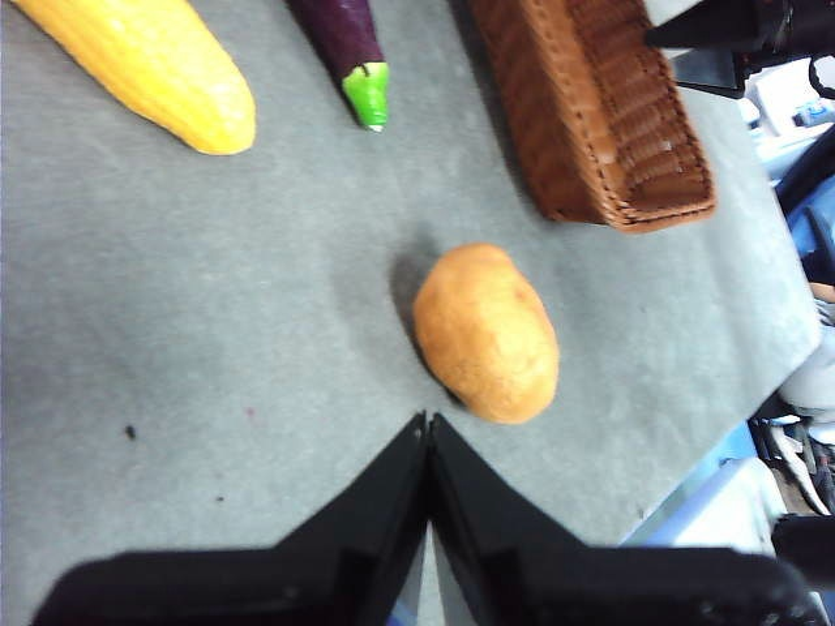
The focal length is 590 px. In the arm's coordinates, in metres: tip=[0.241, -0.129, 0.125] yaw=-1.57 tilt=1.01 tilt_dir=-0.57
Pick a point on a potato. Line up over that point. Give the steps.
Potato: at (485, 333)
Spot straight below the gripper: (216, 494)
Offset right in the image ≈ 0.094 m
Offset up in the image ≈ 0.073 m
Image right, in the arm's axes = (cos(yaw), sin(yaw)) = (cos(-1.57), sin(-1.57)) = (0.001, -1.000)
Image up, in the arm's axes = (-sin(yaw), cos(yaw)) = (1.000, 0.001)
Move = offset right × image right + offset up × image up = 0.094 × (0.001, -1.000) + 0.073 × (1.000, 0.001) = (0.073, -0.094) m
Target = tip + move = (0.241, -0.129) + (0.073, -0.094) = (0.314, -0.223) m
Distance to move = √(0.073² + (-0.094)²) = 0.119 m
Lined up before moving (within 0.02 m)? 0.119 ≥ 0.02, so no
